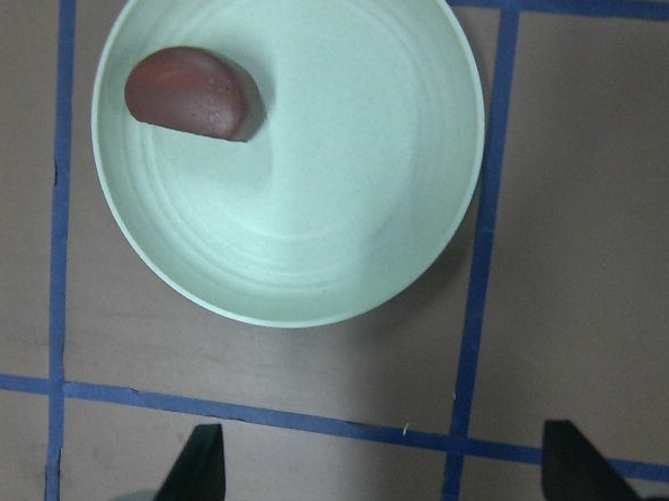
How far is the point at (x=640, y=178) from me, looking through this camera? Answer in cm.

It's roughly 26.9 cm from the lens.

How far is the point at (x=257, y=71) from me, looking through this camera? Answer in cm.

It's roughly 28.3 cm from the lens.

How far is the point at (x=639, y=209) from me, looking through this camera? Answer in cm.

It's roughly 27.1 cm from the lens.

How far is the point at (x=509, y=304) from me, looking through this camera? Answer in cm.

It's roughly 28.4 cm from the lens.

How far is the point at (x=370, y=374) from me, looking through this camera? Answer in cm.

It's roughly 29.8 cm from the lens.

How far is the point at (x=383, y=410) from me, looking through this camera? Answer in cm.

It's roughly 30.0 cm from the lens.

